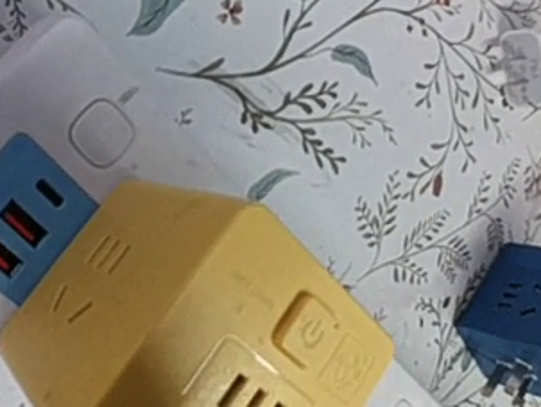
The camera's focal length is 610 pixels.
[request] Guess how far the point at 257,20 is from the lens. Answer in metres. Number only.
[reply] 0.21
[request] Please report the distance between the lens and the yellow plastic cube adapter located at 196,359. Answer in metres. Number only.
[reply] 0.11
[request] Guess how far the point at 117,162 is from the lens. Answer in metres. Number only.
[reply] 0.16
